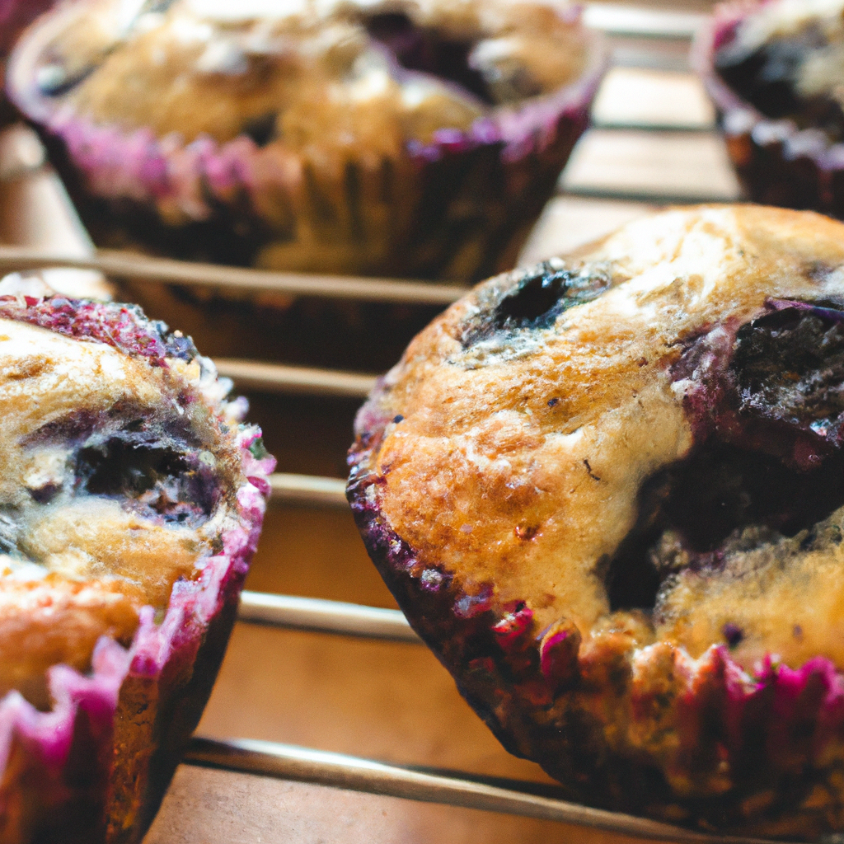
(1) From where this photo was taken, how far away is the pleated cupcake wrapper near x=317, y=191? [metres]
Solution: 0.157 metres
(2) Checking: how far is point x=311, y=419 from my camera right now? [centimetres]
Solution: 17.7 centimetres
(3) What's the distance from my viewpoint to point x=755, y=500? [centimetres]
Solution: 11.3 centimetres
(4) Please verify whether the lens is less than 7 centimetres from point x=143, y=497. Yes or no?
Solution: No
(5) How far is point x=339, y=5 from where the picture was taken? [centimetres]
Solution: 16.6 centimetres
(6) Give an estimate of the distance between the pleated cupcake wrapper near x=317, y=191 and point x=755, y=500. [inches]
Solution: 2.7 inches
